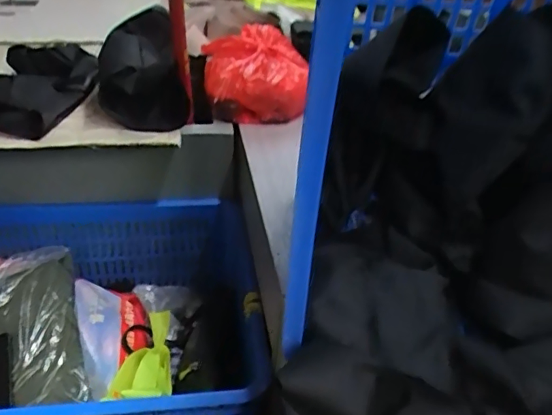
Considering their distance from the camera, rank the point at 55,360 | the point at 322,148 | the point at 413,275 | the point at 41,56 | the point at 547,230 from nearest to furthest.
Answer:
the point at 322,148
the point at 547,230
the point at 413,275
the point at 55,360
the point at 41,56

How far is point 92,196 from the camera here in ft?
2.763

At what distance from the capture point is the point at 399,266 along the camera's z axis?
51.0cm

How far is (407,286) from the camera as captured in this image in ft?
1.631

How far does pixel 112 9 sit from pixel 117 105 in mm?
599

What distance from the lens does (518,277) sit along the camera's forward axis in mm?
468

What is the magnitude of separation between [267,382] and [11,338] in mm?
414

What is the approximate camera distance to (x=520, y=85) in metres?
0.460

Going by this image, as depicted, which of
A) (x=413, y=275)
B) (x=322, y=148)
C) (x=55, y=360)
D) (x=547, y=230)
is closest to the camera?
(x=322, y=148)

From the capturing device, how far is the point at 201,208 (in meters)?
0.921

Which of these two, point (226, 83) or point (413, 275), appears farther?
point (226, 83)

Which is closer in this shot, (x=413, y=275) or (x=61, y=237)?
(x=413, y=275)

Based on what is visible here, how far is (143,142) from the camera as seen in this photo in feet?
2.532

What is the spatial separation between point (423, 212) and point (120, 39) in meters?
0.628

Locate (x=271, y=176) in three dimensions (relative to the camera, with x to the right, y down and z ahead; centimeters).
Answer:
(-0.6, -4.6, 73.4)

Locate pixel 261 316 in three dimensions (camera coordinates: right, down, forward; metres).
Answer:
(-0.021, 0.150, 0.691)

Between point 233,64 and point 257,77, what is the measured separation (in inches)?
2.40

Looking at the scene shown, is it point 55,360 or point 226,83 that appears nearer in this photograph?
point 55,360

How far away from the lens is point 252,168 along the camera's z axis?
0.757 m

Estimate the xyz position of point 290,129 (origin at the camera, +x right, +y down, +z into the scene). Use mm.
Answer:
(24, -128, 829)

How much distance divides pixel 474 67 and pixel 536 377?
0.287m

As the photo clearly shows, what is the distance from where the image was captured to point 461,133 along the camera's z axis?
490 mm

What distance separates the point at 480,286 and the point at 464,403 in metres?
0.117
